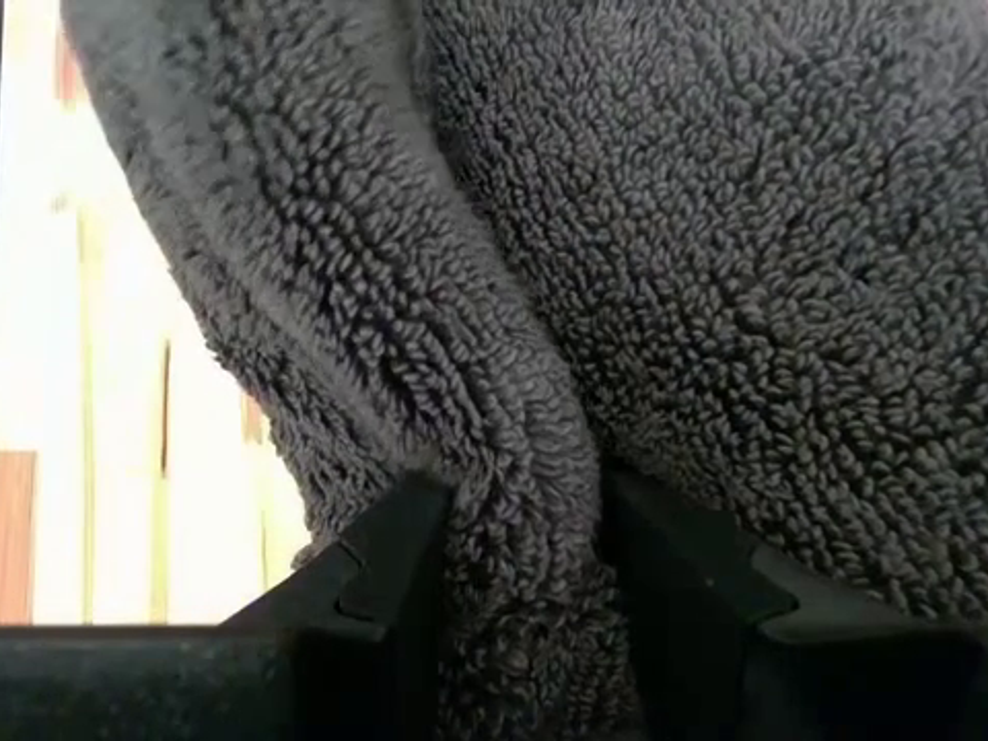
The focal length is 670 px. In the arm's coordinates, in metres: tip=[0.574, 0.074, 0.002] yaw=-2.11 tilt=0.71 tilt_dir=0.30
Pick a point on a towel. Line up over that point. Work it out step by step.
Towel: at (523, 495)
Spot straight below the gripper: (536, 487)
Offset right in the image ≈ 0.008 m
Offset up in the image ≈ 0.000 m
Image right, in the arm's axes = (cos(yaw), sin(yaw)) = (cos(-2.11), sin(-2.11)) = (-0.513, -0.858)
Image up, in the arm's axes = (-sin(yaw), cos(yaw)) = (0.858, -0.513)
Move = offset right × image right + offset up × image up = 0.008 × (-0.513, -0.858) + 0.000 × (0.858, -0.513) = (-0.004, -0.007) m
New position = tip + move = (0.574, 0.074) + (-0.004, -0.007) = (0.570, 0.067) m
Length of the move = √((-0.004)² + (-0.007)²) = 0.008 m
Lined up before the move (within 0.02 m)? 0.008 < 0.02, so yes
